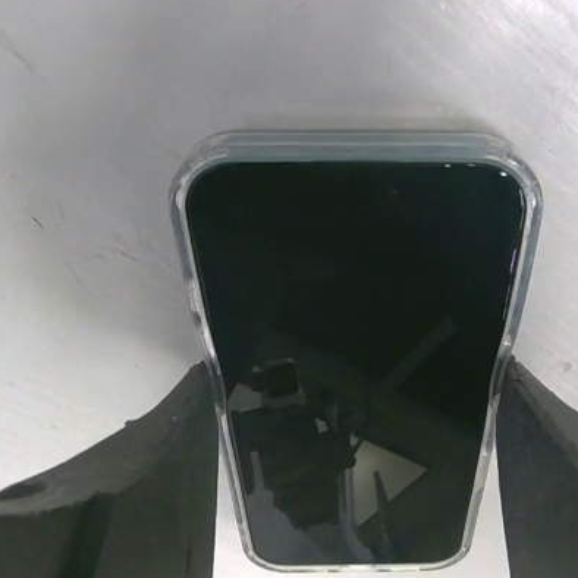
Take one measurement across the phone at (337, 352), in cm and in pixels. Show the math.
True span ≈ 7.2 cm
Opposite edges: (209, 352), (508, 352)
Span in pixels = 508 - 209 = 299 px
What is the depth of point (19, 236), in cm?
13.4
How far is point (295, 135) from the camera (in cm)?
11.8
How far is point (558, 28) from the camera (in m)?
0.105
